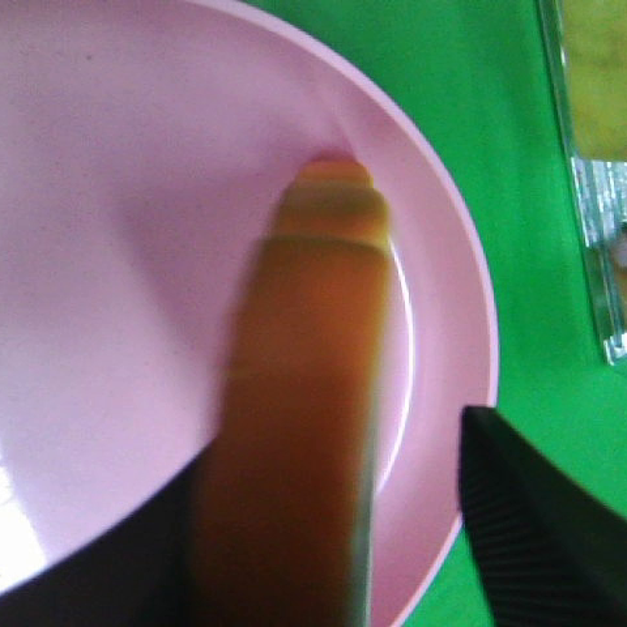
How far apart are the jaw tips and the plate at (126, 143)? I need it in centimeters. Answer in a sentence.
I estimate 10 cm.
